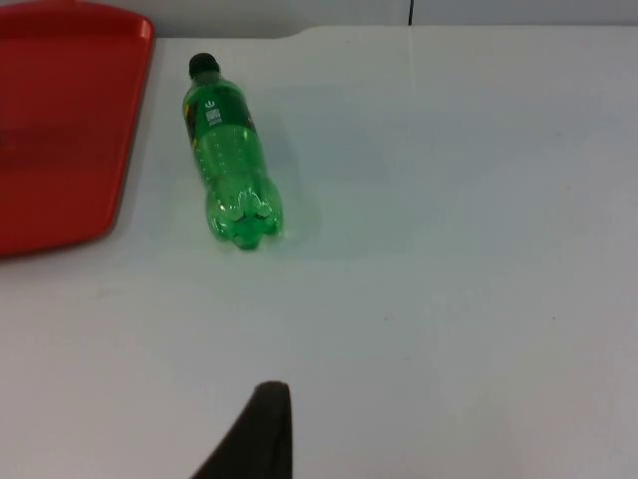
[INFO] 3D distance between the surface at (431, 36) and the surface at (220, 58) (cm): 24.3
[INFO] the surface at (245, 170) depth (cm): 49.5
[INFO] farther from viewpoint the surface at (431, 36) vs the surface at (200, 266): surface at (431, 36)
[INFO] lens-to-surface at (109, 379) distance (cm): 43.1
